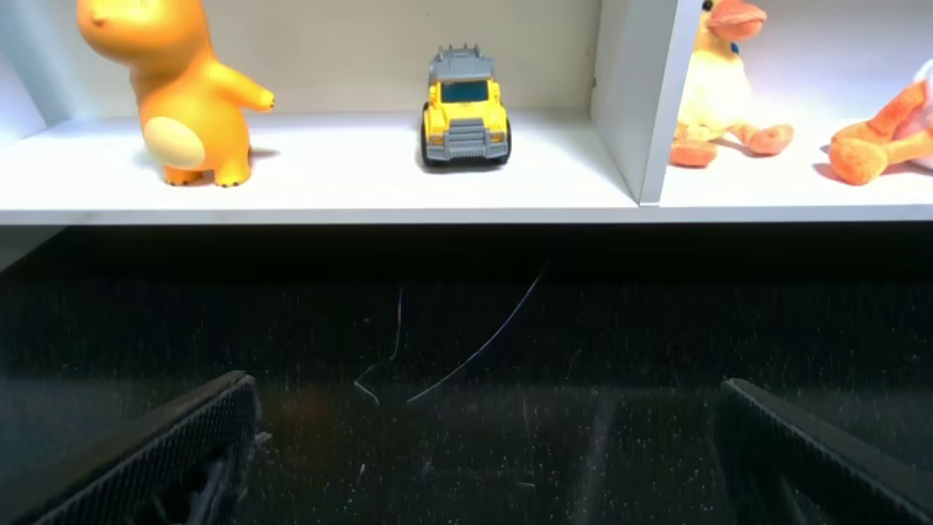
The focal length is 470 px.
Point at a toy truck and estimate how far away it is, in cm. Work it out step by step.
Position in the image: (464, 126)
Opposite edges: (424, 107), (500, 104)
Size in the image = √((500 - 424)² + (107 - 104)²) = 76 px
Real size ≈ 5.3 cm
Distance = focal length · real size / size in the image = 470 · 5.3 / 76 = 32.8 cm
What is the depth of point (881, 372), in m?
0.297
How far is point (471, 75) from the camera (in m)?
0.319
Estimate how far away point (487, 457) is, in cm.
25.8
